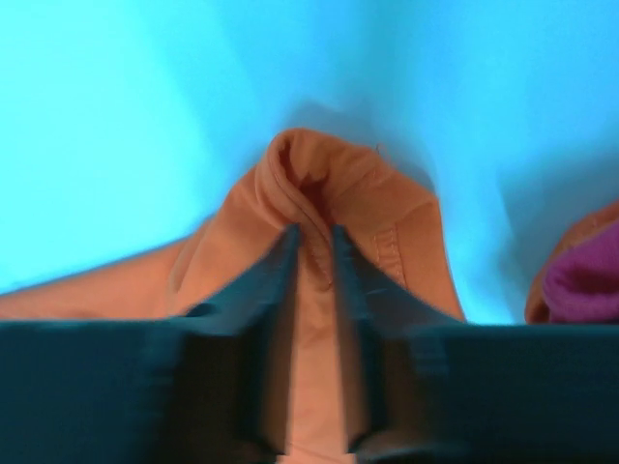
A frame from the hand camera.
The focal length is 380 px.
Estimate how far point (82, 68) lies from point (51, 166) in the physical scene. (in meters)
approx 0.067 m

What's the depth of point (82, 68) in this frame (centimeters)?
That's 17.6 cm.

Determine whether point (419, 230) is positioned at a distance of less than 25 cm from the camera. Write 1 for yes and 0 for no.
1

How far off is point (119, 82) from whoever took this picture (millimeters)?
That's 173 mm.

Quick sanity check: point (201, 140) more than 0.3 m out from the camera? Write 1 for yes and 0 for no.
0

